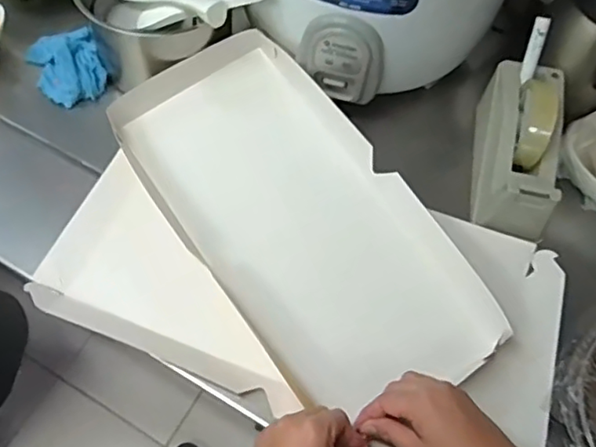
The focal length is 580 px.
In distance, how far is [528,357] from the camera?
0.605m

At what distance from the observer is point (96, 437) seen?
1.305 m

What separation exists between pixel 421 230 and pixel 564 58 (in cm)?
30.5

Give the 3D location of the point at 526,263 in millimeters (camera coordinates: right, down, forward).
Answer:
(250, 43, 651)

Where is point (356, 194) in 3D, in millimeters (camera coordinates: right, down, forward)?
(65, -33, 651)

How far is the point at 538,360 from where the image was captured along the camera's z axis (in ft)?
1.960

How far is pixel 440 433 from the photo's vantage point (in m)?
0.463

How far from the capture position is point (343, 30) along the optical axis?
63.3cm

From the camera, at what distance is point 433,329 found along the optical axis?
61.9 cm

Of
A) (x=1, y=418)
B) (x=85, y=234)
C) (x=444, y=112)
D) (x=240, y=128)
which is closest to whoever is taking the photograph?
(x=85, y=234)

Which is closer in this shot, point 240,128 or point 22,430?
point 240,128

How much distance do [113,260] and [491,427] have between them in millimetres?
394

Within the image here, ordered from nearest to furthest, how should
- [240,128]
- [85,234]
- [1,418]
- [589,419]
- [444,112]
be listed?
[589,419]
[85,234]
[240,128]
[444,112]
[1,418]

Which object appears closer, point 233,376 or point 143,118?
point 233,376

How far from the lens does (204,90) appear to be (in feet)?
2.332

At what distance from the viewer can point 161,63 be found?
0.716m

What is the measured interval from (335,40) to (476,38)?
22.1 cm

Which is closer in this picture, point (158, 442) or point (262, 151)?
point (262, 151)

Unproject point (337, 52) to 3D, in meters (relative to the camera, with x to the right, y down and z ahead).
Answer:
(0.044, -0.191, 0.653)

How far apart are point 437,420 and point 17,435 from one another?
1.159 m

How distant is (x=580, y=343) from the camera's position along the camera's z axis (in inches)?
23.50

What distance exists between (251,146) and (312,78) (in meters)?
0.108

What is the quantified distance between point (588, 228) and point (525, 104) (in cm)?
17.9
